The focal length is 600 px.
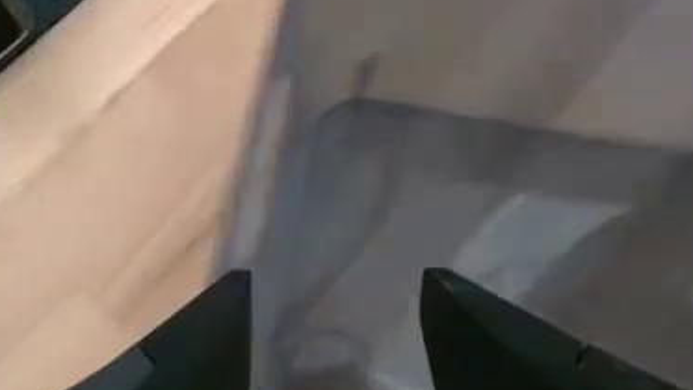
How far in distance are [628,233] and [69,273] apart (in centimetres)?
21.4

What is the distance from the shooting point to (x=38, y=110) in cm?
24.6

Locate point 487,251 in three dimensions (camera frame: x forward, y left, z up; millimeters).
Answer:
(234, -52, -21)

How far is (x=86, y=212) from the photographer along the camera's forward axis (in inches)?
9.10

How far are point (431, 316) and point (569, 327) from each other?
142 mm

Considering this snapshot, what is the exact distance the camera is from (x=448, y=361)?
0.095 m

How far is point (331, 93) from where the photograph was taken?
25.0cm

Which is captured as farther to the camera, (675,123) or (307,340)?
(675,123)

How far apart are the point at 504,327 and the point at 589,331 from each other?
160mm

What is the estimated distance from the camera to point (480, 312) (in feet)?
0.286

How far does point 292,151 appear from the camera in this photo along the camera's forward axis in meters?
0.242

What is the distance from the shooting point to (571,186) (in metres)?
0.245

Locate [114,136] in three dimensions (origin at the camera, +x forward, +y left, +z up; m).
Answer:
(0.243, 0.098, 0.025)

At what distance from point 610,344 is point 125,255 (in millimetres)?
181

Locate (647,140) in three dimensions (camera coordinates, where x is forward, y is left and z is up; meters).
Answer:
(0.254, -0.119, 0.022)

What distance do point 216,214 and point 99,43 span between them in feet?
0.327

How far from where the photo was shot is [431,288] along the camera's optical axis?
103 mm

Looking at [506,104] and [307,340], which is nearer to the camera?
[307,340]

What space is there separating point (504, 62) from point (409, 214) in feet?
0.237

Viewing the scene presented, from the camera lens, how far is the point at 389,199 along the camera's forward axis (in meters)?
0.238
